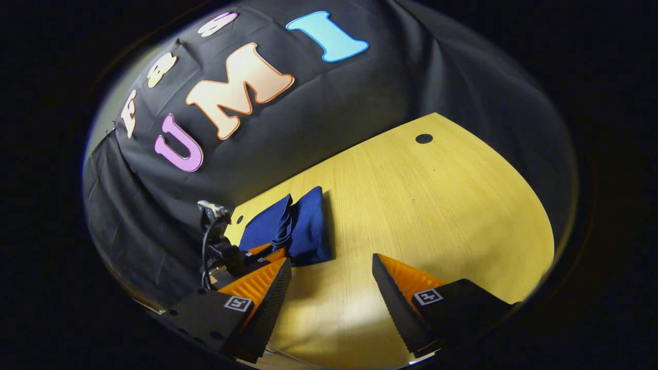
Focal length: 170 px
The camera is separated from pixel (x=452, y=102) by 44 centimetres.
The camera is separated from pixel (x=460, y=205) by 25 centimetres.
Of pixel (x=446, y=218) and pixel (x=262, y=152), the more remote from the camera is pixel (x=262, y=152).
